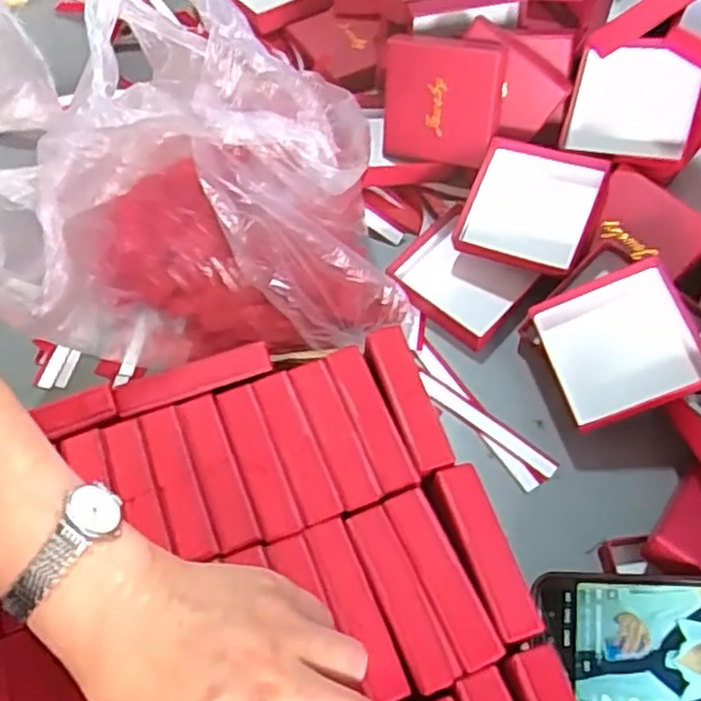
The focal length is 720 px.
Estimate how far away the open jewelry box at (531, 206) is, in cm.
54.6
